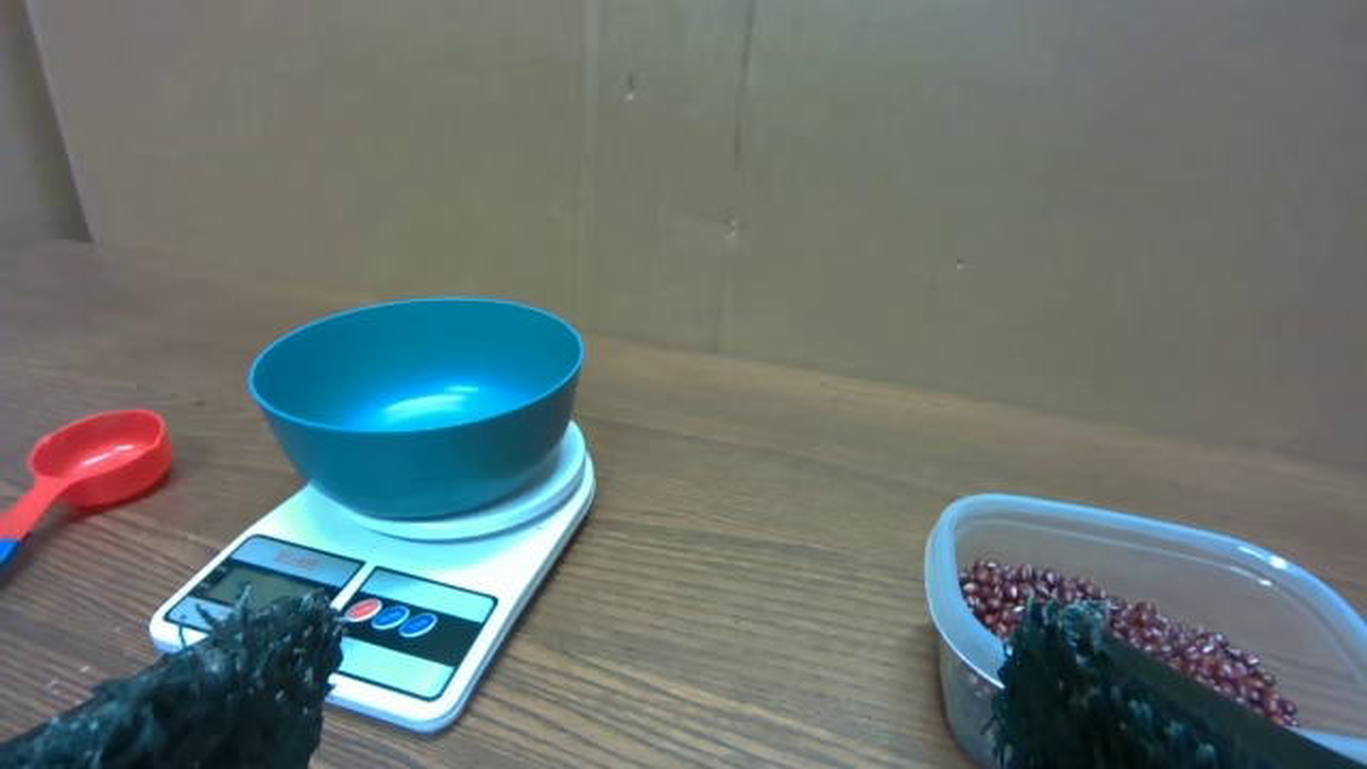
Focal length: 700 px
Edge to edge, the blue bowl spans 14 centimetres.
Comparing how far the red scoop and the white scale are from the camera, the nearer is the white scale.
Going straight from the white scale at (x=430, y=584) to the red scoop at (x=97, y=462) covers 26 centimetres.
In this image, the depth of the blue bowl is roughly 44 centimetres.
